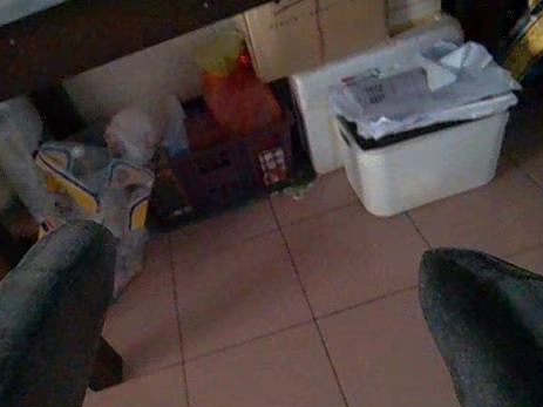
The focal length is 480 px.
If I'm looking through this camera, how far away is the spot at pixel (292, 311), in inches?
approximately 38.5in
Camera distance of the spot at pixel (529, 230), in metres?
approximately 0.995m
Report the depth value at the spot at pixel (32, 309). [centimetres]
approximately 6.5cm
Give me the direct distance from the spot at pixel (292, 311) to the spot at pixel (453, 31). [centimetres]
approximately 70.2cm
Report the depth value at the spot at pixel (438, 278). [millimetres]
approximately 97mm
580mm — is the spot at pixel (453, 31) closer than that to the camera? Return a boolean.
false
